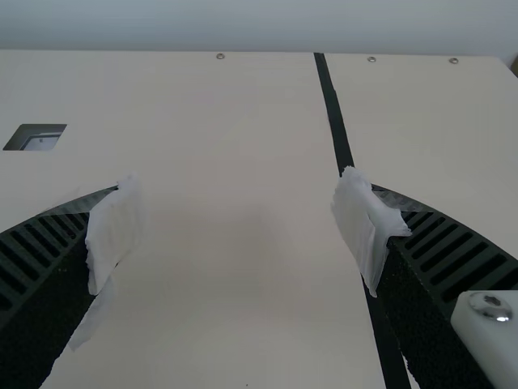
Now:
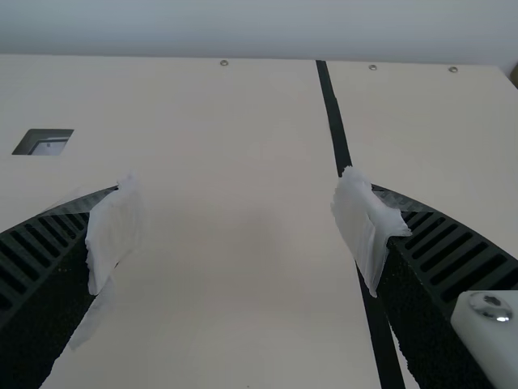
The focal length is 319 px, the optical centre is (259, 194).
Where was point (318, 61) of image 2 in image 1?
[316, 54]
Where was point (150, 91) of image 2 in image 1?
[146, 85]
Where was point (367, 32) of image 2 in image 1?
[366, 23]
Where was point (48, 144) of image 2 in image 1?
[41, 140]
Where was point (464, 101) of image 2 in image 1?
[466, 94]
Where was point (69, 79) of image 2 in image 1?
[61, 74]
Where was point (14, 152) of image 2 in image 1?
[5, 148]
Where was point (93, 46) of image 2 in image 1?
[86, 40]
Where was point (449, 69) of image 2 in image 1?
[450, 60]
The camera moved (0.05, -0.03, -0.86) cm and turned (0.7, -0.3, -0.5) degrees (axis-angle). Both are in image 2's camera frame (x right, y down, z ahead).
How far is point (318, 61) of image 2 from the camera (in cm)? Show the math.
Same point in image 1: (316, 54)
Lens distortion: small
Without the rotation = (316, 54) rotated by (-0.7, 0.3, 0.5) degrees = (319, 59)
Shift in y = 59 - 61 = -2 px, too small to triangulate
Estimated depth ~ 55.2 cm
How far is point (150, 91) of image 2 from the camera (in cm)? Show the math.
Same point in image 1: (146, 85)
Lens distortion: small
Without the rotation = (146, 85) rotated by (-0.7, 0.3, 0.5) degrees = (149, 89)
Shift in y = 89 - 91 = -2 px, too small to triangulate
Estimated depth ~ 48.8 cm
